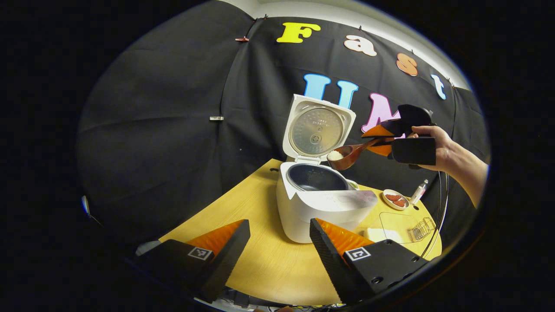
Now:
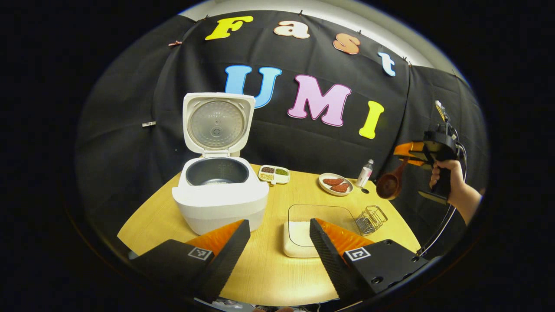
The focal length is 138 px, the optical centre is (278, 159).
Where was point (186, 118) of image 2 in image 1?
[290, 121]
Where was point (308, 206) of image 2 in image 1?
[377, 217]
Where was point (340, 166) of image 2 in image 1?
[396, 184]
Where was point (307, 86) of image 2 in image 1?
[379, 105]
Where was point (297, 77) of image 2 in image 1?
[371, 95]
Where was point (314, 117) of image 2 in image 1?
hidden
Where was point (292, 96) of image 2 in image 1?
[367, 113]
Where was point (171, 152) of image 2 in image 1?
[236, 151]
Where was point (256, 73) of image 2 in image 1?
[334, 85]
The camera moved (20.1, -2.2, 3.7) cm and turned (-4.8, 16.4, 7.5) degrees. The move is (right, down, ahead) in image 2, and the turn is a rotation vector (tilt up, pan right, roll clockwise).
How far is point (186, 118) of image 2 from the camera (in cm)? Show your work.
In image 1: (290, 121)
Lens distortion: too large to triangulate
Estimated depth ≈ 36.1 cm
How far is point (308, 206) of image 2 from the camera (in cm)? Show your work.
In image 1: (377, 217)
Lens distortion: too large to triangulate
Estimated depth ≈ 54.1 cm
